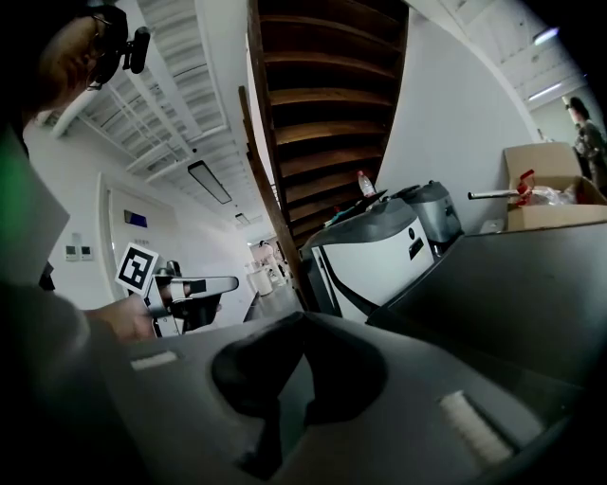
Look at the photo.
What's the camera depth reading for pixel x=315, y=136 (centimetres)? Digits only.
99.4

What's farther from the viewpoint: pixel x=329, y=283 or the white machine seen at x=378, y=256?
pixel x=329, y=283

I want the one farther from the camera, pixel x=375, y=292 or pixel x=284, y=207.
pixel x=284, y=207

